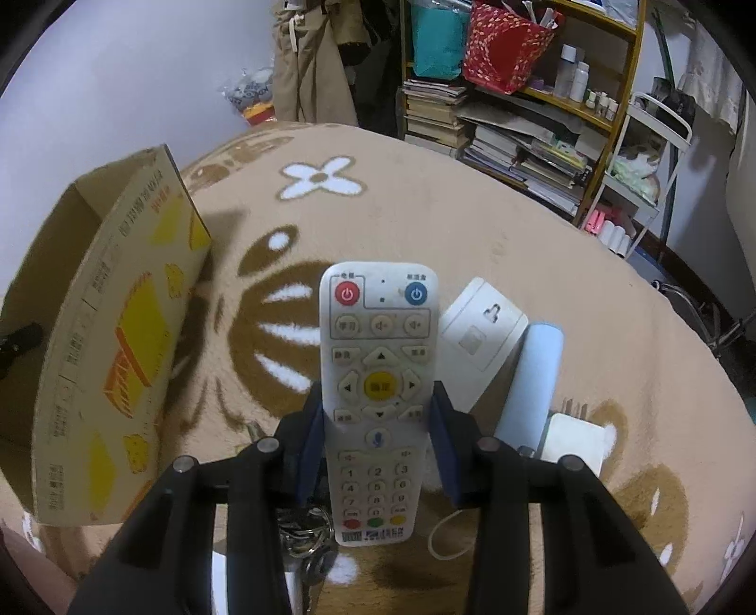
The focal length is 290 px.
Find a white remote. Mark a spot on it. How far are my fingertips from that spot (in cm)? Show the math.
Where the fingertips would meet: at (378, 395), depth ≈ 12.9 cm
White remote: at (379, 310), depth ≈ 10.0 cm
Forward = object depth - fingertip depth = 10.0 - 12.9 = -2.9 cm
Right of the fingertips ≈ 0.0 cm
Down from the fingertips ≈ -3.8 cm
Total distance = √(forward² + right² + down²) = √((-2.9)² + 0.0² + (-3.8)²) = 4.8 cm
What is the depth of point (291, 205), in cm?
25.4
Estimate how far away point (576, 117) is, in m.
0.54
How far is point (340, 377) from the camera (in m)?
0.10
